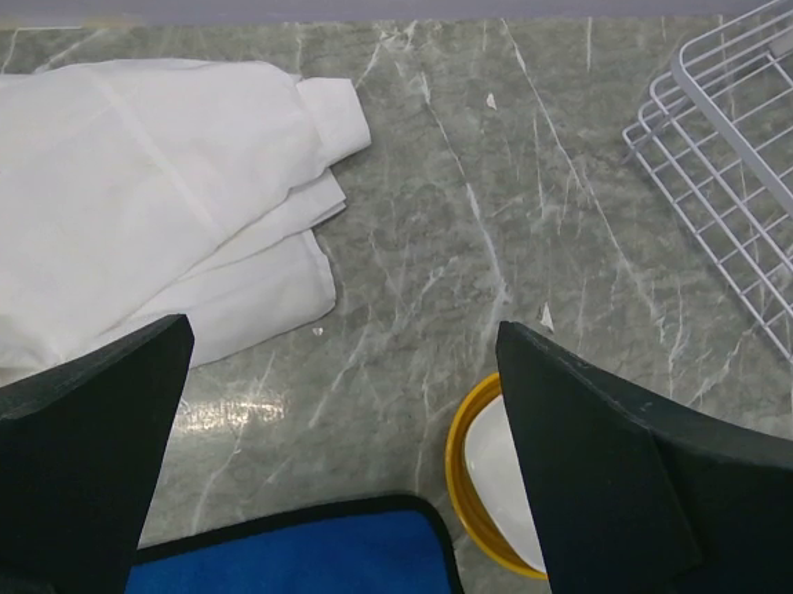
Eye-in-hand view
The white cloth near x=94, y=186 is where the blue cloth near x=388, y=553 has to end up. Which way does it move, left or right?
left
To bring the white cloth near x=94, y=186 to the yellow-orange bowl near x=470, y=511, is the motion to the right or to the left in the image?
right
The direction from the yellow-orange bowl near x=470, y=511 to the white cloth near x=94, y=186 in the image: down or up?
up
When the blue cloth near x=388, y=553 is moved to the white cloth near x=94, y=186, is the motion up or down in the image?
up
